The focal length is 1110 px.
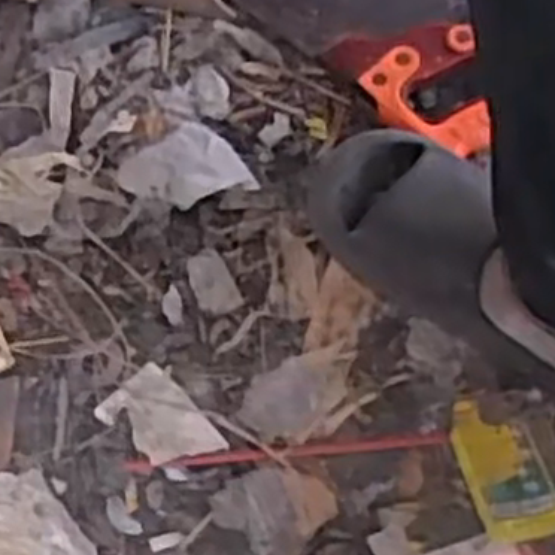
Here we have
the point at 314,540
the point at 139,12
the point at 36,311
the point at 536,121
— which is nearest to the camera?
the point at 536,121

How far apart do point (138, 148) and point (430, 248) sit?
23.7cm

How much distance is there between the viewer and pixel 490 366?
810mm

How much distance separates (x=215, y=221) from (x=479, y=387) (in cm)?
23.2

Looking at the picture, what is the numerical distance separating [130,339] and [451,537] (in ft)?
0.886

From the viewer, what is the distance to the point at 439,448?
31.13 inches

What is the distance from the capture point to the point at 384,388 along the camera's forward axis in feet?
2.676

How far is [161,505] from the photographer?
0.785 metres

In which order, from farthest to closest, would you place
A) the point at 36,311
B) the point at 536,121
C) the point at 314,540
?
the point at 36,311
the point at 314,540
the point at 536,121

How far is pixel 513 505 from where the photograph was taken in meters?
0.770

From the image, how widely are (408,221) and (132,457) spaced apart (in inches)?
10.14

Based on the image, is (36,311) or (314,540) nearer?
(314,540)

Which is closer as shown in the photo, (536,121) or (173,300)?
(536,121)

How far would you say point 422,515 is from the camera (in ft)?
2.535

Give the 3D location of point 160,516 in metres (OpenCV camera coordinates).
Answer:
(-0.084, 0.171, 0.783)

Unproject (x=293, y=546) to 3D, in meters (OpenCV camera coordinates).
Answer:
(0.011, 0.185, 0.760)

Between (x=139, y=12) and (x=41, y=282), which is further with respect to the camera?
(x=139, y=12)

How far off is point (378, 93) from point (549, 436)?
296mm

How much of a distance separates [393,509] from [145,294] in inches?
9.65

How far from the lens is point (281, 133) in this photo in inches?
35.59

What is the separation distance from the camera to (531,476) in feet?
2.574

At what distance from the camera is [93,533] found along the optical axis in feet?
2.579

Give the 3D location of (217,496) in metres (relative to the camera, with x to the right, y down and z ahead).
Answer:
(-0.043, 0.155, 0.779)
